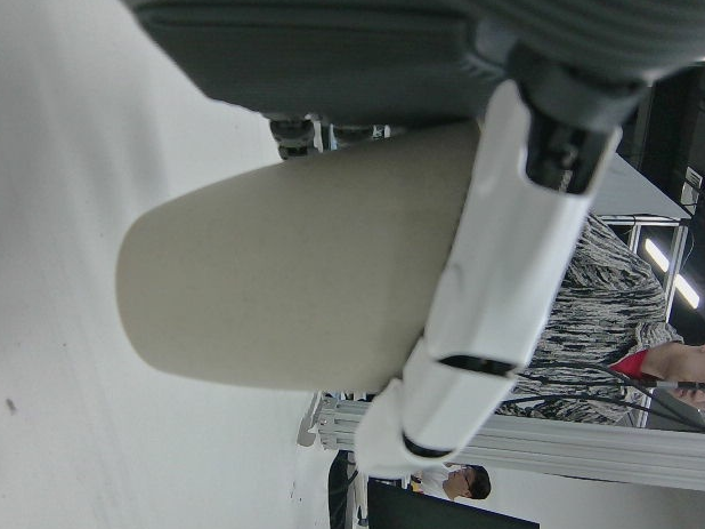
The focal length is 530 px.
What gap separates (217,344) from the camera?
0.412 ft

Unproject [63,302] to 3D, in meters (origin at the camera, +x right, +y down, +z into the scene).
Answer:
(-0.138, 0.018, 0.251)

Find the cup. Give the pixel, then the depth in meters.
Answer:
[283,273], 0.114 meters

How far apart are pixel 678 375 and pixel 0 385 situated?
150.5cm

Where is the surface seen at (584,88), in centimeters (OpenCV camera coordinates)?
(3.1, -2.3, 6.9)

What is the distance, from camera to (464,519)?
3.198 ft

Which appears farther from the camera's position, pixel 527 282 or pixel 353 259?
pixel 353 259

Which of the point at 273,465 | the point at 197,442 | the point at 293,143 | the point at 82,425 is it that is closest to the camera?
the point at 293,143

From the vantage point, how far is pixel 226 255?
121mm

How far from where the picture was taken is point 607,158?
7.8 centimetres

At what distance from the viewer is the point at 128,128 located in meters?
0.293

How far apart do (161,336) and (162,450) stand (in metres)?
0.246

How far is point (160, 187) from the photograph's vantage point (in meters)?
0.325

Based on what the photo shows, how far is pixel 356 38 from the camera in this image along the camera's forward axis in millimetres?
78

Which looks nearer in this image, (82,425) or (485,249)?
(485,249)

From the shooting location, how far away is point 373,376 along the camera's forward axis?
0.381 feet

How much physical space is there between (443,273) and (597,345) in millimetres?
1474

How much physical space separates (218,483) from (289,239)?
0.373 m
